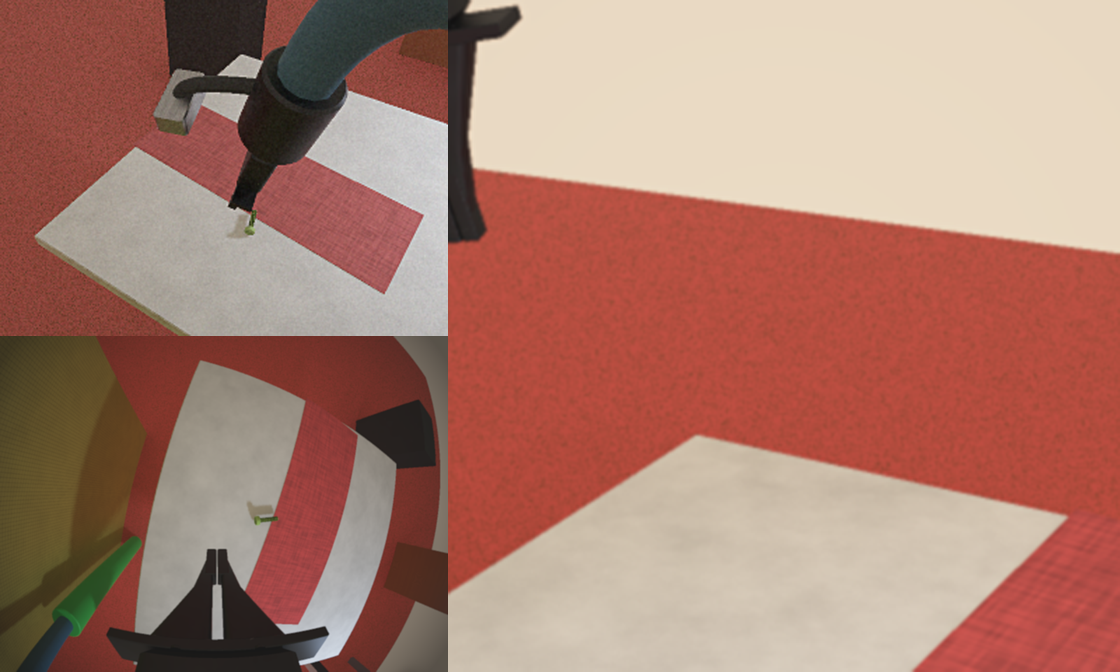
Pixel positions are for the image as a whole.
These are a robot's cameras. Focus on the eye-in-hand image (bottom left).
- What is the distance between the camera and the bolt @ column 264, row 519? Use a full sentence.
- The range from the camera to the bolt @ column 264, row 519 is 391 millimetres.
- Quick check: how far is point column 314, row 438 from point column 388, row 447? Use a full sentence.
- Measured point to point, point column 314, row 438 and point column 388, row 447 are 1300 millimetres apart.
- please estimate depth for point column 380, row 484
Use a full sentence.
- The distance between the lens and point column 380, row 484 is 496 millimetres.
- Q: distance between the bolt @ column 264, row 519 and point column 336, row 349? Use a full sentence.
- The 3D distance between the bolt @ column 264, row 519 and point column 336, row 349 comes to 2387 millimetres.
- Can you tell me whether point column 89, row 488 or point column 207, row 408 is closer to the camera? Use a full sentence.
- Looking at point column 89, row 488 and point column 207, row 408, the camera sits closer to point column 207, row 408.
- Which one is closer to the lens, point column 336, row 349 or point column 363, row 456, in this image? Use a full sentence.
- Comparing how far point column 336, row 349 and point column 363, row 456 are from the camera, the nearer is point column 363, row 456.
